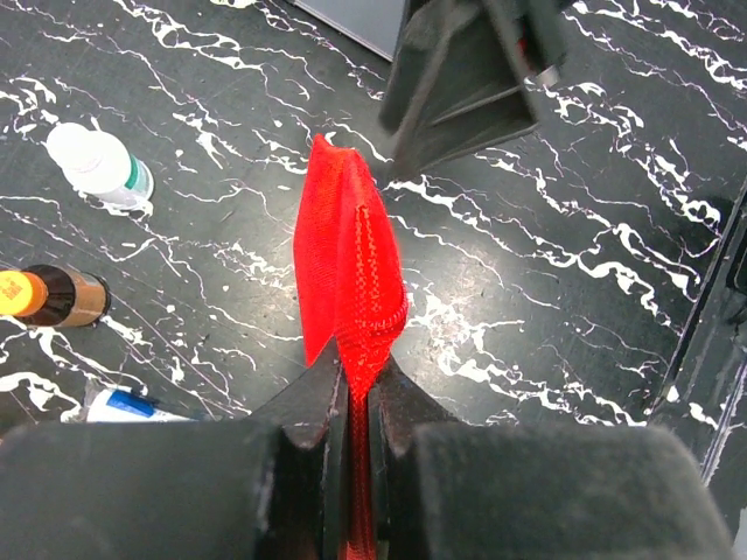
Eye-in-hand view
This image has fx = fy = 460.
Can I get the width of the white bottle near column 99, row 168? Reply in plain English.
Edge to edge, the white bottle near column 99, row 168 spans 4.5 centimetres.
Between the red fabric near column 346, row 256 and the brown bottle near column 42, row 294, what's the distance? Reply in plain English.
The red fabric near column 346, row 256 and the brown bottle near column 42, row 294 sit about 28.6 centimetres from each other.
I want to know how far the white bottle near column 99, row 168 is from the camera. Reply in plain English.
The z-distance from the camera to the white bottle near column 99, row 168 is 31.6 centimetres.
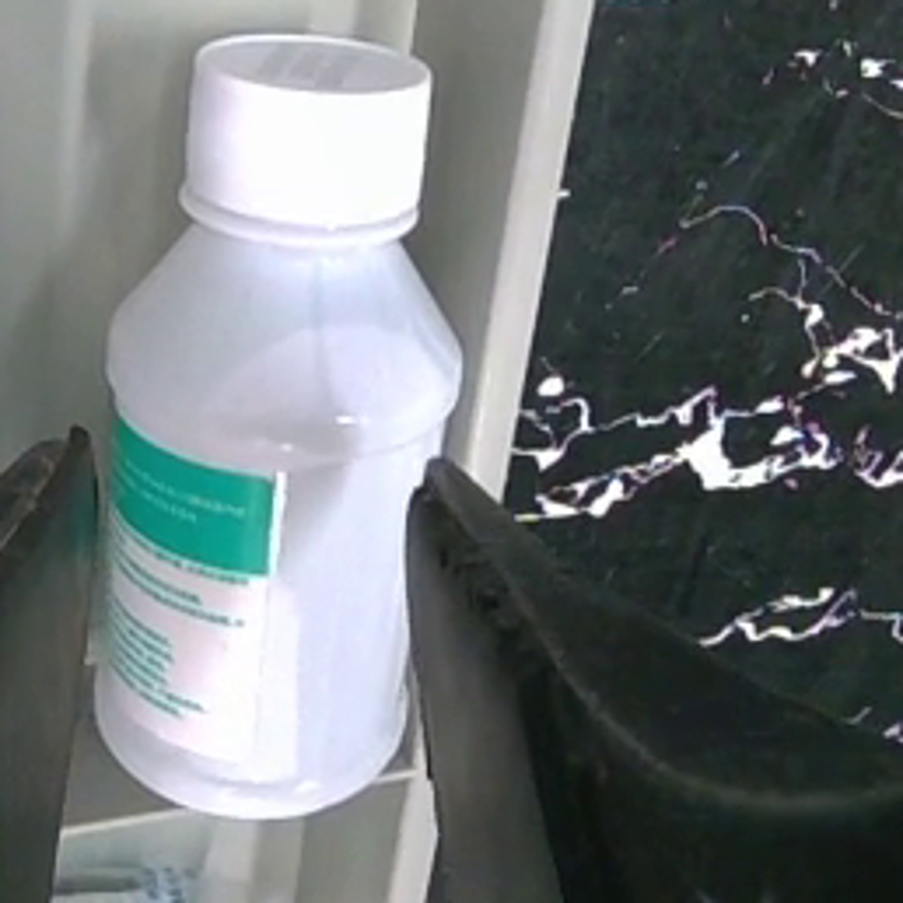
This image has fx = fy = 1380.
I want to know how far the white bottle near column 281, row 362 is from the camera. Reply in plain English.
The z-distance from the camera to the white bottle near column 281, row 362 is 16.2 centimetres.
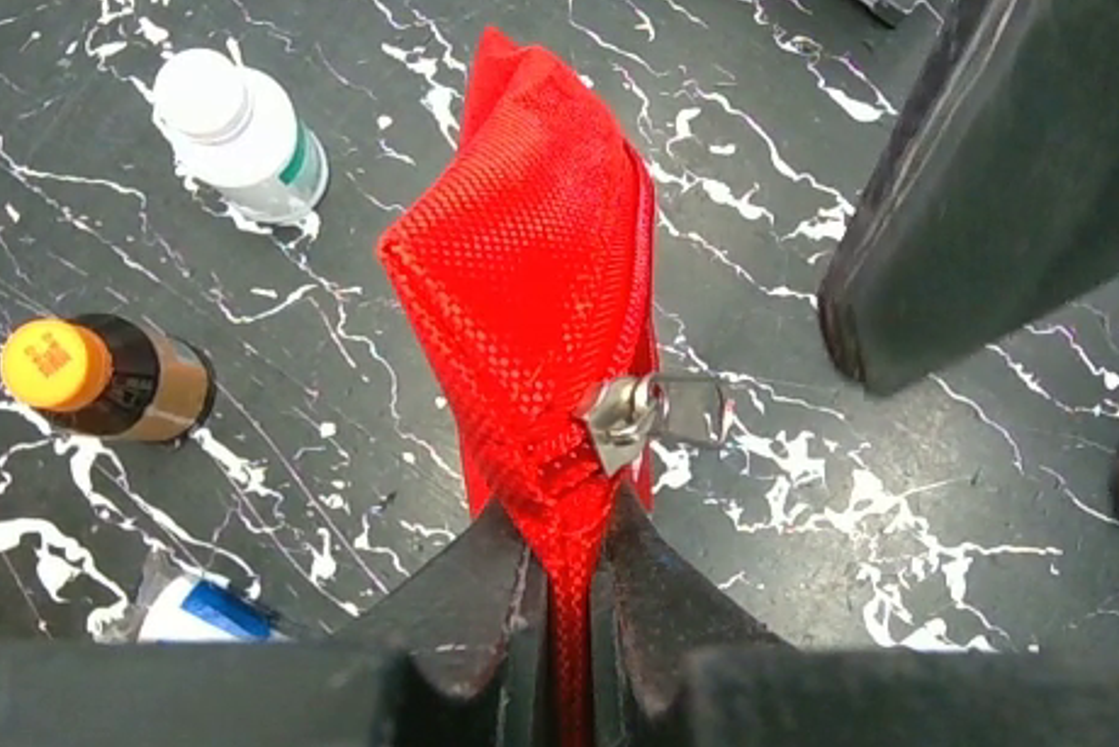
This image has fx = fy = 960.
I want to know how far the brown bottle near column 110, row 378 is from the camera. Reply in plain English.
The z-distance from the camera to the brown bottle near column 110, row 378 is 32.0 centimetres.
